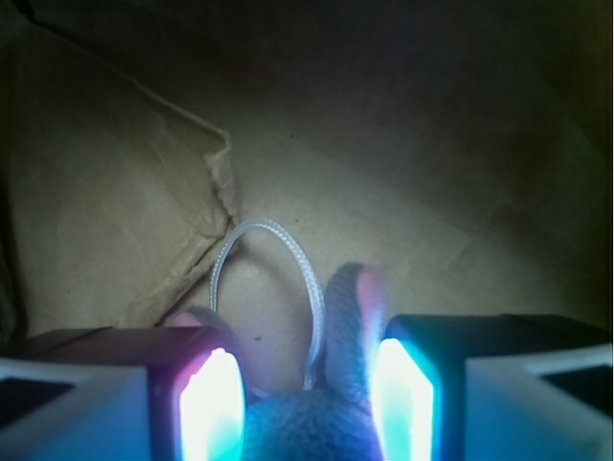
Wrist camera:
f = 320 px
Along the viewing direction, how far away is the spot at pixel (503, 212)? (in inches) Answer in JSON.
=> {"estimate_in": 3.0}
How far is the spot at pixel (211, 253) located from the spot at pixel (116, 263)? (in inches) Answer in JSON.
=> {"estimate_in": 0.9}
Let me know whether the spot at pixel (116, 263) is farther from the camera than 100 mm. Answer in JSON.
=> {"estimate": false}
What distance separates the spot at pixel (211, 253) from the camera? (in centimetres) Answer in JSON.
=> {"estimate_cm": 7.4}
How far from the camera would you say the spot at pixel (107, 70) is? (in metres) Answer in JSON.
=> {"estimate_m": 0.080}
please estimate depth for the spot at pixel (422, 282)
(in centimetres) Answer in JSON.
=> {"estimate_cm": 7.7}
